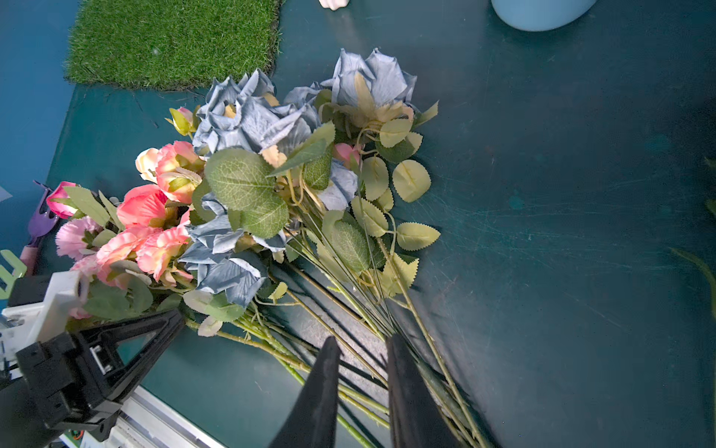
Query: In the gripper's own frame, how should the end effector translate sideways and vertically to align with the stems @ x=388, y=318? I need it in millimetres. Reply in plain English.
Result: To line the gripper up with the stems @ x=388, y=318 in its own frame, it should move 29 mm to the right and 112 mm down.
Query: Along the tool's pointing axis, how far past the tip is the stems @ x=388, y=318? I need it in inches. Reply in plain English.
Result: The axial distance from the jaws to the stems @ x=388, y=318 is 4.6 in.
